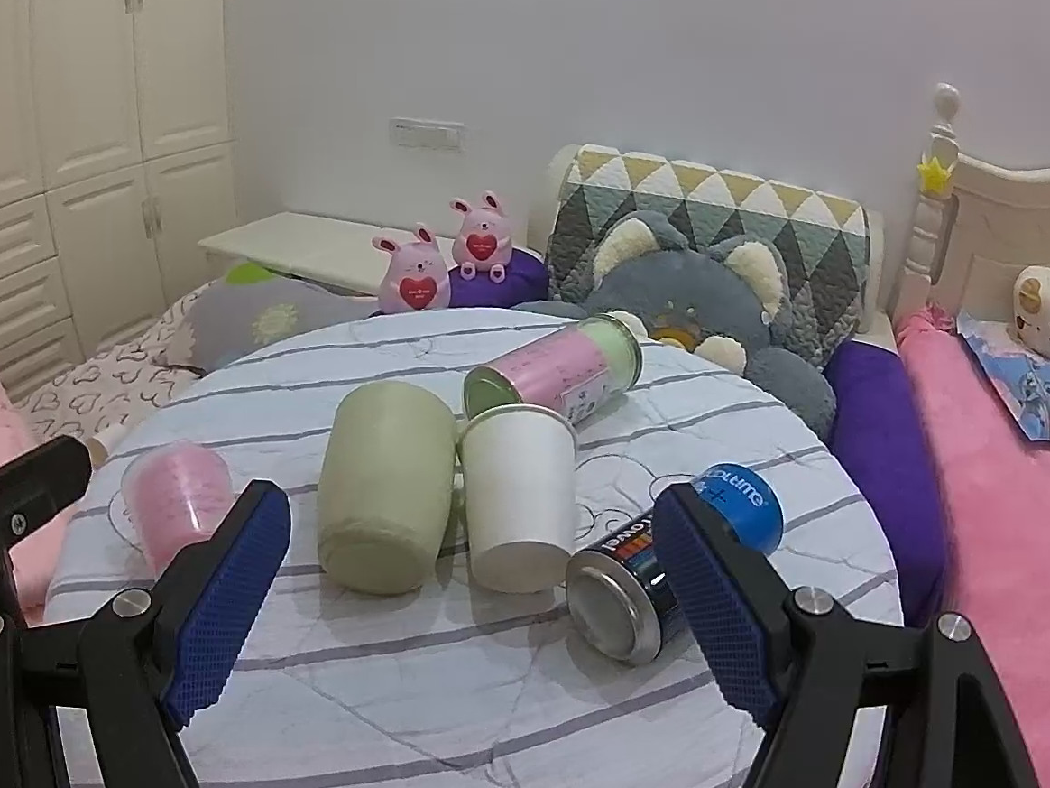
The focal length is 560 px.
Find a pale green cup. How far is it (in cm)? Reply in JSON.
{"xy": [384, 490], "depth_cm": 26.1}
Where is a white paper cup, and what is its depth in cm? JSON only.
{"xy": [520, 495], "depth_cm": 26.7}
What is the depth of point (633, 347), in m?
0.41
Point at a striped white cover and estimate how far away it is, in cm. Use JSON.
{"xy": [479, 702], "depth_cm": 21.3}
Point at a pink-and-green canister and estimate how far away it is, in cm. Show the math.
Pixel: (556, 377)
Edge pixels: (534, 340), (575, 424)
Size in the image = sqrt((575 - 534)**2 + (424 - 340)**2) = 93 px
True size ~ 6.4 cm
Depth = focal length * true size / size in the image = 560 * 6.4 / 93 = 38.5 cm
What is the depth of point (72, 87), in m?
1.28
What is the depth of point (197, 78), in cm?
165.9
